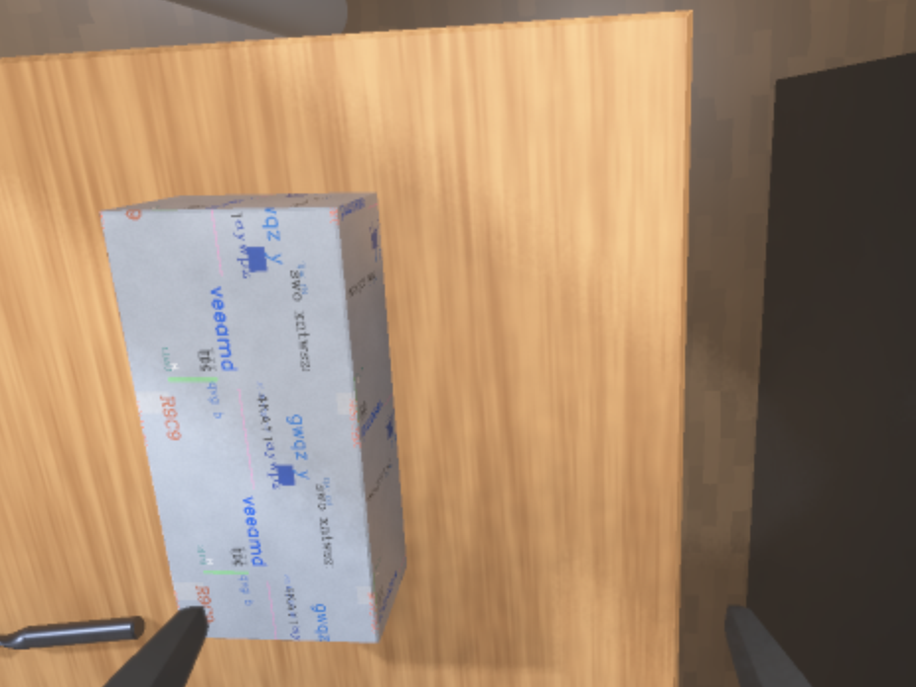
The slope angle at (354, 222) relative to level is 90°.
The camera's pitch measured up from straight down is 19°.
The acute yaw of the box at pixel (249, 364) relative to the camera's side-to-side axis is 87°.
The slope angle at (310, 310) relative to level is 0°.
